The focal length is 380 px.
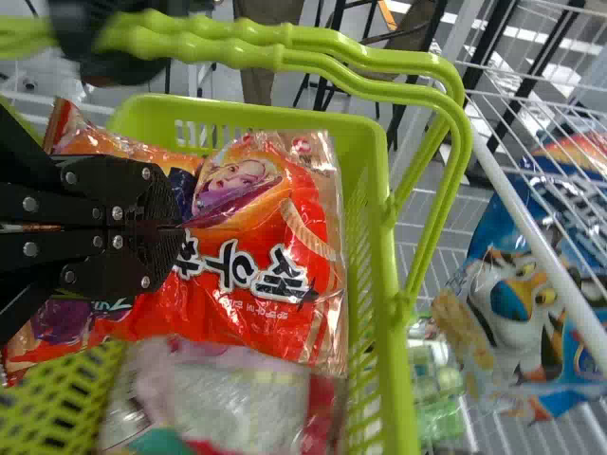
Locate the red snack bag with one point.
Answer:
[251,256]

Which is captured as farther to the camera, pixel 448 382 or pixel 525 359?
pixel 448 382

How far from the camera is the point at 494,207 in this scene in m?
0.490

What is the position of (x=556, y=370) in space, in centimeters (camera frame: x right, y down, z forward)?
(25.3, 14.8, 37.7)

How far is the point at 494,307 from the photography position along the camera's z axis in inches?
17.36

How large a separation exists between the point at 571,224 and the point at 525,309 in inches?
4.11

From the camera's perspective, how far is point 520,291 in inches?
16.48

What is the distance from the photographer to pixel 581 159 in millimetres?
424

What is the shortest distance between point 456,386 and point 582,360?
1.279 feet

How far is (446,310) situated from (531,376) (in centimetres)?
13.6

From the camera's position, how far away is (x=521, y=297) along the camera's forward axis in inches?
16.36

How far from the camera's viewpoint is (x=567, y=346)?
368 mm

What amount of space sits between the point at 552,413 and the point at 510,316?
115mm

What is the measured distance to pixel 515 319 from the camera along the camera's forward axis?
0.416 m

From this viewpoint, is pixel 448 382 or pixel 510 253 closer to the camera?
pixel 510 253

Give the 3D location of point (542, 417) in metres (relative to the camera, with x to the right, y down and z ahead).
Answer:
(0.269, 0.222, 0.425)

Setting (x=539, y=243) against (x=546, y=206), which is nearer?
(x=539, y=243)

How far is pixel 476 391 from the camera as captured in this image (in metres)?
0.450
